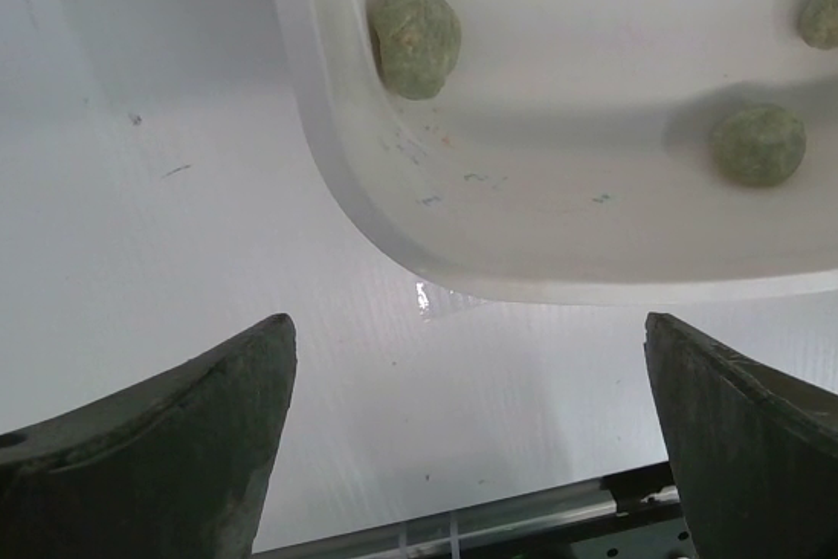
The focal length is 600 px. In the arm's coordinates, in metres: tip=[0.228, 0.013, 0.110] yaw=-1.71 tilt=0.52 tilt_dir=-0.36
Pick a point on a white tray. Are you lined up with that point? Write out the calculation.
White tray: pixel (628, 12)
Spot straight below the gripper: (461, 297)
Offset right in the picture ≈ 0.071 m
Offset up in the picture ≈ 0.075 m
Picture right, in the arm's axes = (cos(yaw), sin(yaw)) = (cos(-1.71), sin(-1.71)) = (-0.139, -0.990)
Picture up, in the arm's axes = (-sin(yaw), cos(yaw)) = (0.990, -0.139)
Move = offset right × picture right + offset up × picture up = 0.071 × (-0.139, -0.990) + 0.075 × (0.990, -0.139) = (0.064, -0.081) m
Goal = tip + move = (0.228, 0.013) + (0.064, -0.081) = (0.292, -0.068) m
Distance to move = √(0.064² + (-0.081)²) = 0.103 m
Lined up (within 0.02 m)? 0.103 ≥ 0.02, so no
